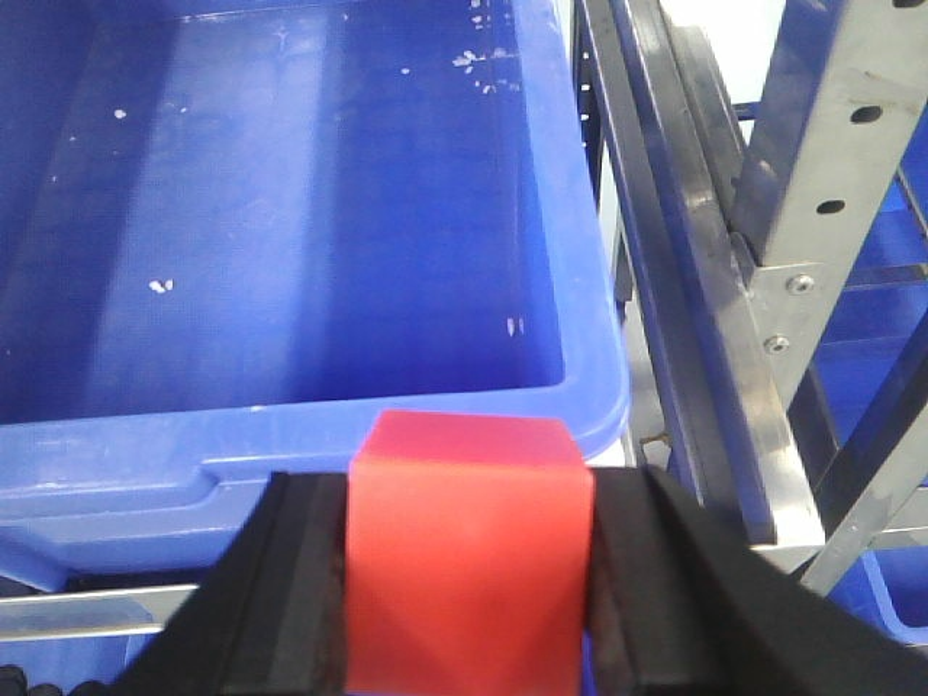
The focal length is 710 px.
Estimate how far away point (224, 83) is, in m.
0.535
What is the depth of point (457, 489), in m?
0.092
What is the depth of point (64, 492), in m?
0.191
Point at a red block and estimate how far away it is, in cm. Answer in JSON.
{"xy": [469, 550], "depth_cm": 9.5}
